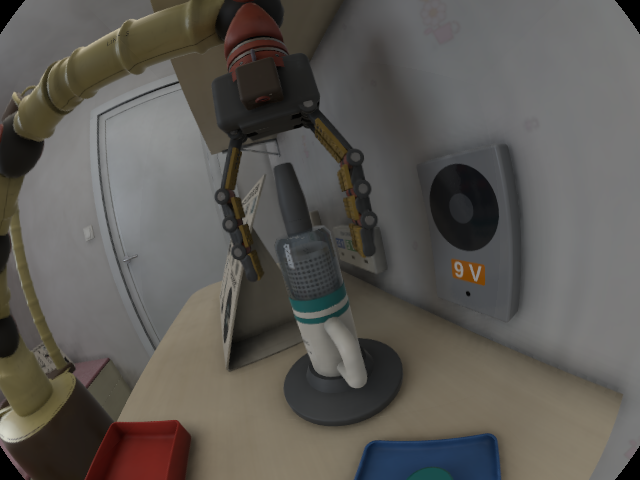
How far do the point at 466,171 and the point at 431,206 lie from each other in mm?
65

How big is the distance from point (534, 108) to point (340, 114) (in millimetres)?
352

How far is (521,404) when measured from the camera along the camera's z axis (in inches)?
4.32

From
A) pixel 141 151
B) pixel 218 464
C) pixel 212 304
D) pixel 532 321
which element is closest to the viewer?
pixel 218 464

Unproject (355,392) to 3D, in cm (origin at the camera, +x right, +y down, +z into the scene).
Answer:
(3.6, 15.4, 19.4)

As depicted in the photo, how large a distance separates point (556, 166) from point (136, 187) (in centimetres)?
158.4

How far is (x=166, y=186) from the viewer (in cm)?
108.7

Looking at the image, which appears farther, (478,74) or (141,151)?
(141,151)

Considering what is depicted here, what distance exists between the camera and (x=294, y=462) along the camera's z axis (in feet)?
0.443

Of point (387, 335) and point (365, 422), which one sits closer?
point (365, 422)

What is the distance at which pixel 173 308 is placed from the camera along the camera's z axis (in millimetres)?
1144

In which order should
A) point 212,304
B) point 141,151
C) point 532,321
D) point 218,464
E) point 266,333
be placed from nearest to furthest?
1. point 218,464
2. point 532,321
3. point 266,333
4. point 212,304
5. point 141,151

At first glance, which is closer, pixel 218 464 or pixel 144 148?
pixel 218 464

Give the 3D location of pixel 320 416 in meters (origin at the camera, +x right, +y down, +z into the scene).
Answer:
(0.000, 0.172, 0.177)

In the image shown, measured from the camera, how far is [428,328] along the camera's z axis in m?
0.286

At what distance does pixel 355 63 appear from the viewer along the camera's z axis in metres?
0.294

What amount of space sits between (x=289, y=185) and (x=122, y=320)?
5.205 ft

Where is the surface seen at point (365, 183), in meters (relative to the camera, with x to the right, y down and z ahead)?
(0.036, -0.045, 0.176)

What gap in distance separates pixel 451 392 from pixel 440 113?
29.4cm

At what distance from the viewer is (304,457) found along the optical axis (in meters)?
0.140

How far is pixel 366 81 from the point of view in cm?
29.2

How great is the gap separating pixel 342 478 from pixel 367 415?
0.226 feet

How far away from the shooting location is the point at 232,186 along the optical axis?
19.5 cm
